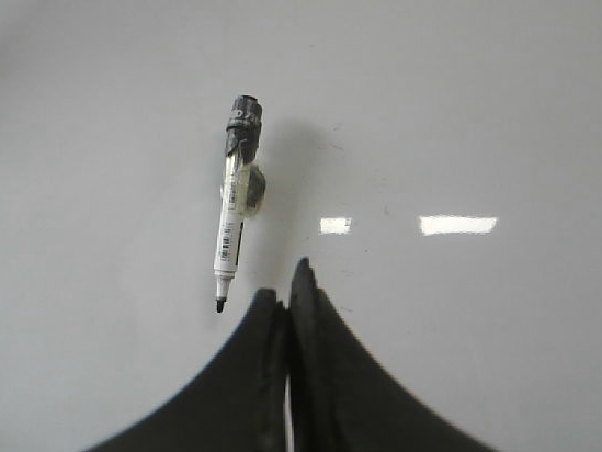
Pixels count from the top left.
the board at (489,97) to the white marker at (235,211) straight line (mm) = 191
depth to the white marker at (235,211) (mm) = 323
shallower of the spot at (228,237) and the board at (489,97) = spot at (228,237)
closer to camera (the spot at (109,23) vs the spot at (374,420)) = spot at (374,420)
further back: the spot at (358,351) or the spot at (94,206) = spot at (94,206)
